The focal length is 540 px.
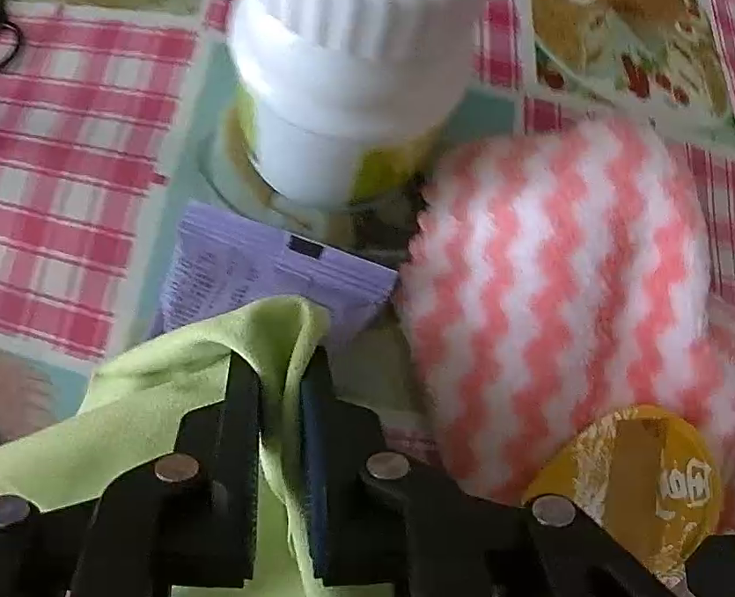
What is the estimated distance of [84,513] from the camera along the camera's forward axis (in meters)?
0.072

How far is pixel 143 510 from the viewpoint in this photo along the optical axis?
2.73 inches

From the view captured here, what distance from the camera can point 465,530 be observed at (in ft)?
0.238

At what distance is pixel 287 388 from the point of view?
112 millimetres

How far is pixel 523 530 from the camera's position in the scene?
7.5 centimetres

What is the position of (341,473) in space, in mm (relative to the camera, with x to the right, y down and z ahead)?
(-3, 28, 83)

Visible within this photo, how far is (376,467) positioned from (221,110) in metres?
0.133

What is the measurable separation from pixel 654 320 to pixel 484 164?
2.65 inches

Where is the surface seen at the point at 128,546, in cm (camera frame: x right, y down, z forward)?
(-3.0, 3.4, 6.2)

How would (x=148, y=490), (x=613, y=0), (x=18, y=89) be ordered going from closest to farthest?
(x=148, y=490)
(x=18, y=89)
(x=613, y=0)

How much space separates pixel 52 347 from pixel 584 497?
153mm

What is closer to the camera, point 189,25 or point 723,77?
point 189,25

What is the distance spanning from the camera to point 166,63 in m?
0.168

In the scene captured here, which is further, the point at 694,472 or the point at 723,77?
the point at 723,77

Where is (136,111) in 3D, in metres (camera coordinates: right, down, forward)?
(-0.077, -0.063, 0.163)

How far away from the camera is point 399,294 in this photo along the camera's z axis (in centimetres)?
15.9

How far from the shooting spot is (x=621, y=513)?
11.1cm

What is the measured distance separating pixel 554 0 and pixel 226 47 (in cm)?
14.2

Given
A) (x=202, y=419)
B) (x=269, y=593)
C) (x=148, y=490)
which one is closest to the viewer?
(x=148, y=490)

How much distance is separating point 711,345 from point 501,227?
0.068 metres

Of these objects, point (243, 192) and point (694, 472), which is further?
point (243, 192)

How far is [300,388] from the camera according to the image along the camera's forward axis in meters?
0.109

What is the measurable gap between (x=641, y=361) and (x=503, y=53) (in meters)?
0.126
